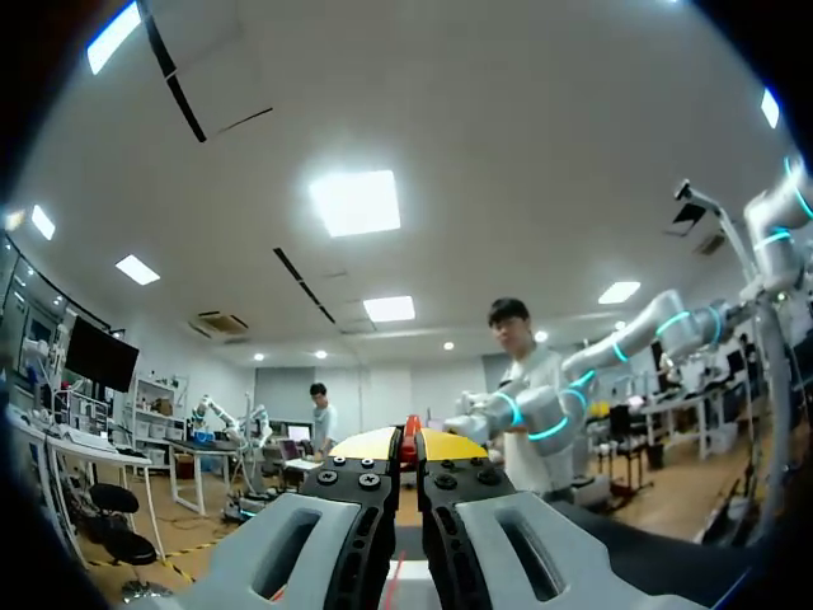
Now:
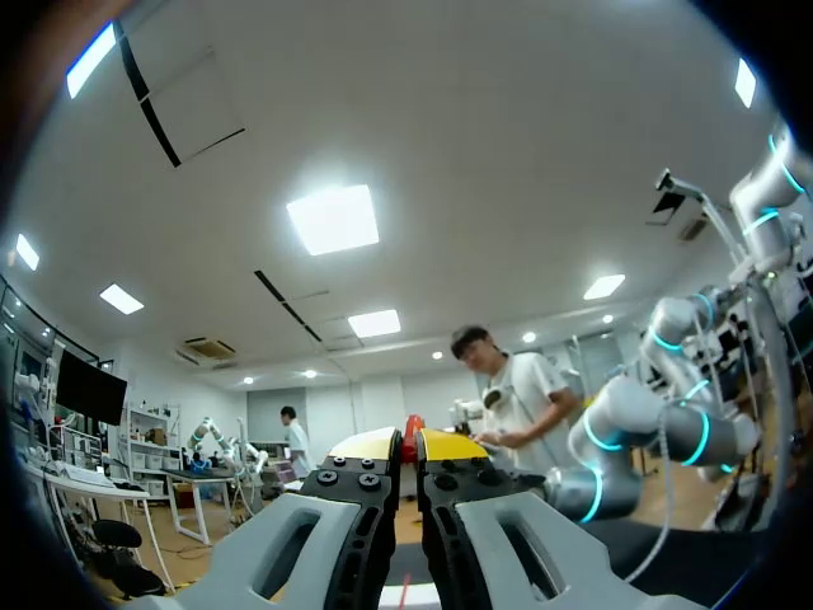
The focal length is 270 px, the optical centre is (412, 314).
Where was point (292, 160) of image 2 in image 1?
[319, 142]
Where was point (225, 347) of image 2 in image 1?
[238, 322]
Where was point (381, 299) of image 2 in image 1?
[398, 285]
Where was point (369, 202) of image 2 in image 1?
[392, 187]
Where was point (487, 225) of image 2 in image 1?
[508, 220]
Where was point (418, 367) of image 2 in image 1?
[429, 356]
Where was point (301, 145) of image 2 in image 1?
[329, 128]
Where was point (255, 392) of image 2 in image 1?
[265, 368]
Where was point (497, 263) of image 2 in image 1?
[515, 259]
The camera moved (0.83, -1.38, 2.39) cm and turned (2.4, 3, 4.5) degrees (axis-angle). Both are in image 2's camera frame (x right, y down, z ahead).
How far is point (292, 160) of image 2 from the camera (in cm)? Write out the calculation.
In image 1: (319, 142)
Lens distortion: too large to triangulate
Depth ≈ 132.6 cm
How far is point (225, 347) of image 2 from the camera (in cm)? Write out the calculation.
In image 1: (238, 322)
Lens distortion: too large to triangulate
Depth ≈ 332.7 cm
